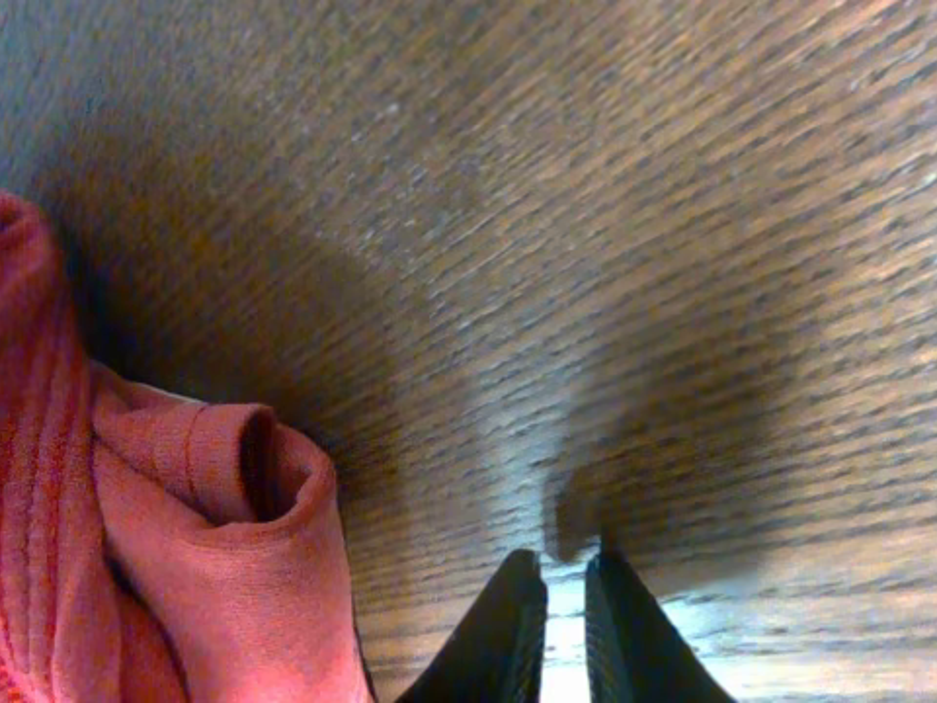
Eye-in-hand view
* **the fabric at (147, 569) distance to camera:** 0.100 m.
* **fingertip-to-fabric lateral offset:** Left: 0.066 m.
